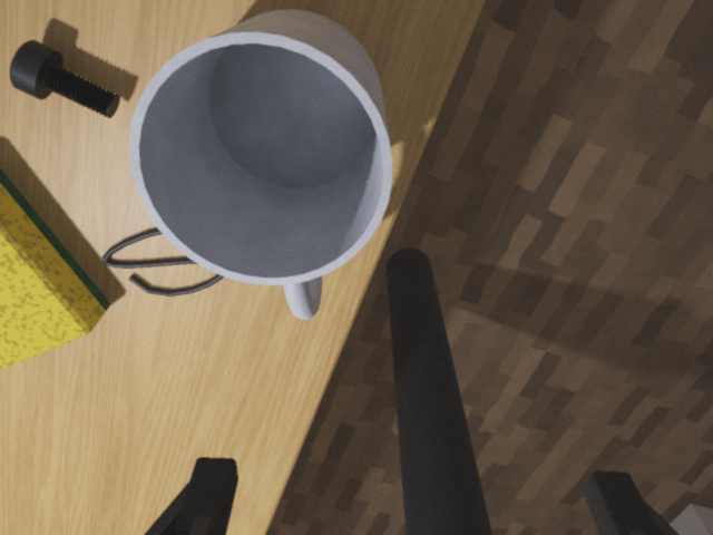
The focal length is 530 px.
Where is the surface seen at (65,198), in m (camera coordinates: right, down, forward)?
(-0.152, -0.036, 0.277)

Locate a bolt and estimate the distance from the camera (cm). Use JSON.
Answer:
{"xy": [49, 76], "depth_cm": 23.2}

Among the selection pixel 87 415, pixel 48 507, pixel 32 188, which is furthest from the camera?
pixel 48 507

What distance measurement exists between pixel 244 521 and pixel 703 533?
4.608 feet

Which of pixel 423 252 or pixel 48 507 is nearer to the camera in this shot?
pixel 48 507

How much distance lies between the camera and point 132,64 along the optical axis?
0.801 feet

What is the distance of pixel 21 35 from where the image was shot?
9.40 inches

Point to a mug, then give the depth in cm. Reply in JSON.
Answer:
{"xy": [266, 152], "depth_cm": 26.0}

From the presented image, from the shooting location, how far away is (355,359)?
3.836 ft

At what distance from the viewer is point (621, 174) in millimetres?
956

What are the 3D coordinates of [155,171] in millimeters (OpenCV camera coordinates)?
(-69, -33, 184)

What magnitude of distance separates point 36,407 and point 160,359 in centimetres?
9.8

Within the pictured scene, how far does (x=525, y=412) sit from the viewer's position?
4.075 feet

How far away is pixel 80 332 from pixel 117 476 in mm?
153

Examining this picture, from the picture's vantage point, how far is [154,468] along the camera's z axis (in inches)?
14.88

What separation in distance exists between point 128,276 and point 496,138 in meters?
0.763

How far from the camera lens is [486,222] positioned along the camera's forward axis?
100.4cm

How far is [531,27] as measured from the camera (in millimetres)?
839

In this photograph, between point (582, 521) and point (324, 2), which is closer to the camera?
point (324, 2)
